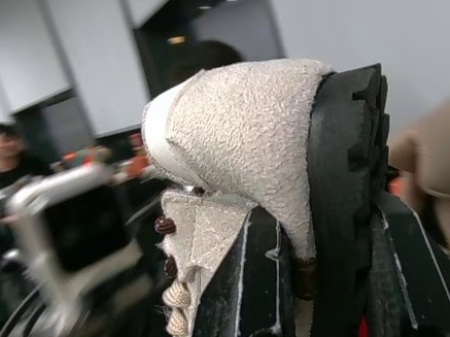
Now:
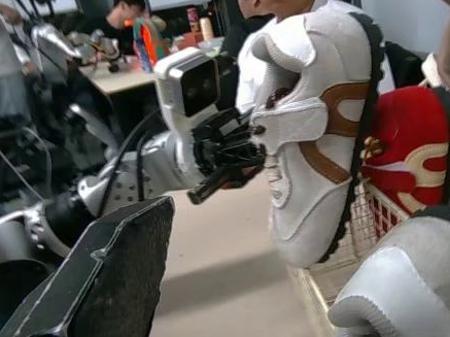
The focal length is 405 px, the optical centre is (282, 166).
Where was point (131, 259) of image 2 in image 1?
on the gripper
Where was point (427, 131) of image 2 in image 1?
hidden
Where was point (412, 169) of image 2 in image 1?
out of view
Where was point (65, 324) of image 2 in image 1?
on the gripper
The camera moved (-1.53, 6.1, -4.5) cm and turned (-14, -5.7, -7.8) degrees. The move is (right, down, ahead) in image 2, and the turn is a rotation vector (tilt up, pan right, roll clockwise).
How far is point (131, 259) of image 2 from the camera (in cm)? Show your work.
In image 1: it moves with the camera, so can't triangulate
Estimated depth ≈ 7.5 cm
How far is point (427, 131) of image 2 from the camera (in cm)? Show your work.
In image 1: hidden, so can't triangulate
Estimated depth ≈ 25.7 cm
